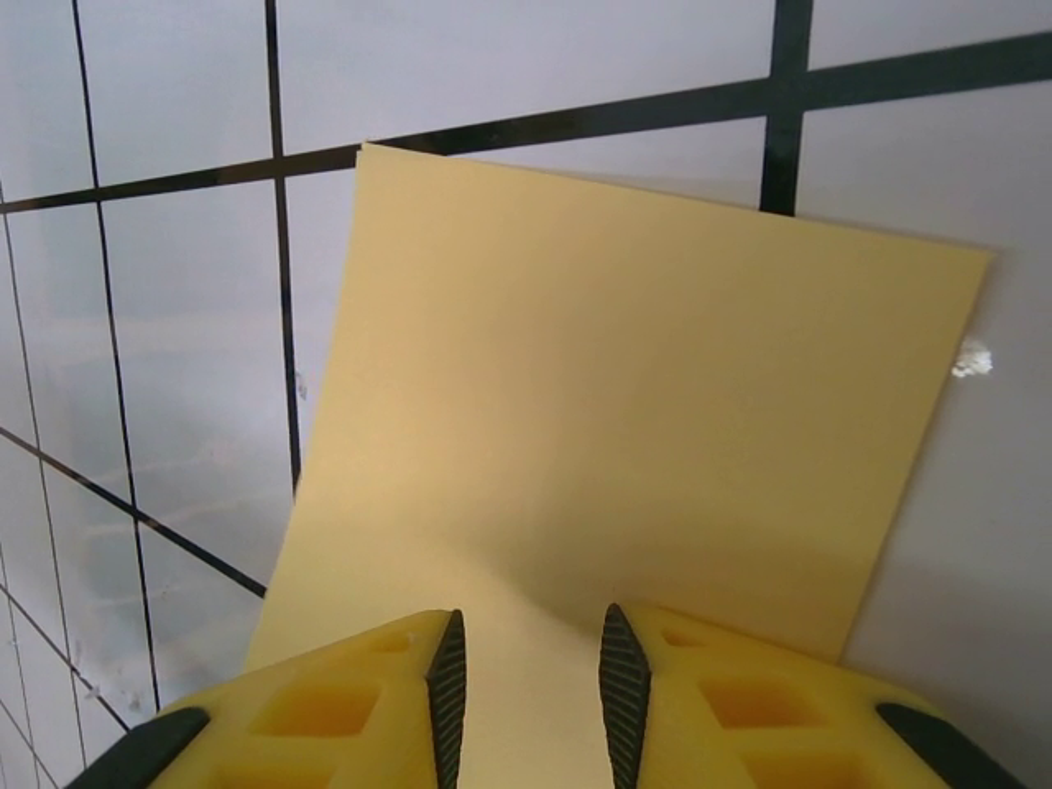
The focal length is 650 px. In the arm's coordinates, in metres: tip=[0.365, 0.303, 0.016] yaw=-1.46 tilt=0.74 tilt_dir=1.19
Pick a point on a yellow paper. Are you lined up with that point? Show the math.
Yellow paper: pixel (604, 393)
Spot straight below the gripper: (573, 619)
Offset right in the picture ~ 0.007 m
Offset up in the picture ~ 0.035 m
Picture right, in the arm's axes = (cos(yaw), sin(yaw)) = (cos(-1.46), sin(-1.46)) = (0.111, -0.994)
Picture up, in the arm's axes = (-sin(yaw), cos(yaw)) = (0.994, 0.111)
Move = offset right * picture right + offset up * picture up = 0.007 * (0.111, -0.994) + 0.035 * (0.994, 0.111) = (0.036, -0.003) m
Goal = tip + move = (0.365, 0.303) + (0.036, -0.003) = (0.401, 0.300) m
Length of the move = sqrt(0.036**2 + (-0.003)**2) = 0.036 m
Lined up (within 0.02 m)? 0.036 >= 0.02, so no
